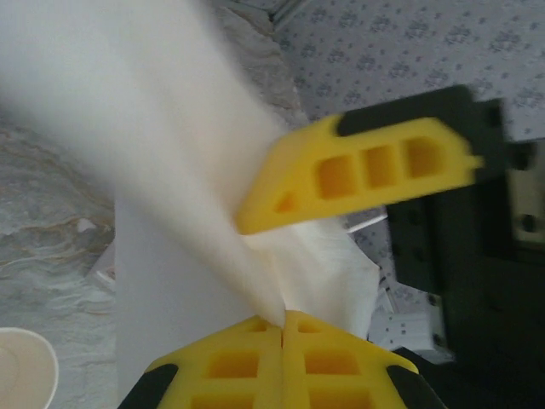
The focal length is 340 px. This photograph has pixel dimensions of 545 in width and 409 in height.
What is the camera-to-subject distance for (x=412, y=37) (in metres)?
0.728

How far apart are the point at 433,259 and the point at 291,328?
8.2 cm

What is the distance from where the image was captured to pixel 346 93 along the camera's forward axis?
85.9cm

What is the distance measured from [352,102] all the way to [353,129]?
82.7 cm

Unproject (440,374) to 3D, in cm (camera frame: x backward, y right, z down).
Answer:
(-13.1, 6.5, 6.7)

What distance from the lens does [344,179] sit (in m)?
0.088

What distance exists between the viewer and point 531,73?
612 millimetres

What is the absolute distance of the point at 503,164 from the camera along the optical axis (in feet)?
0.304

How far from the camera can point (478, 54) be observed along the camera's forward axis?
65.9 centimetres

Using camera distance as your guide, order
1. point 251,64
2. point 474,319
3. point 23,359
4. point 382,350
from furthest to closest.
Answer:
1. point 251,64
2. point 23,359
3. point 474,319
4. point 382,350

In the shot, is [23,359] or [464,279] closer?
[464,279]

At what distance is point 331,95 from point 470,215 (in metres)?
0.830

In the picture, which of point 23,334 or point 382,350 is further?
point 23,334

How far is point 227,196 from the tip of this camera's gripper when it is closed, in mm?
40

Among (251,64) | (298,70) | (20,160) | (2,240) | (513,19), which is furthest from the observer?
(298,70)

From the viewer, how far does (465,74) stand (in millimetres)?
681

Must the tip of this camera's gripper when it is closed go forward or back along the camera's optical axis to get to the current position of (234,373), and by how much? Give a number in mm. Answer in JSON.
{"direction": "back", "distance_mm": 22}

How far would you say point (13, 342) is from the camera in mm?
284

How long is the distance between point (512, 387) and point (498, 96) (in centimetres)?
70.5

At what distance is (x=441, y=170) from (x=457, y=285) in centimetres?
6.3

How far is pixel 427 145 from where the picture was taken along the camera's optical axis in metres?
0.087

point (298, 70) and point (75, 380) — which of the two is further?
point (298, 70)

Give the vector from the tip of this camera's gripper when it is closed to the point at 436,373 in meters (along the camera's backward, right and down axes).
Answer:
(-0.039, 0.062, 0.032)

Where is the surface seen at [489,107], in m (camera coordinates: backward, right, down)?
(-0.089, 0.057, -0.026)

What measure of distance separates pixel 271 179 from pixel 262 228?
14 mm

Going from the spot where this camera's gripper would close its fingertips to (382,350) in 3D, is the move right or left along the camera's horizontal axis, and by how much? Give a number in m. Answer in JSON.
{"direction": "right", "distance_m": 0.020}

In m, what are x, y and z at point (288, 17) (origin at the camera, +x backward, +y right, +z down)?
(-0.910, 0.032, -0.514)
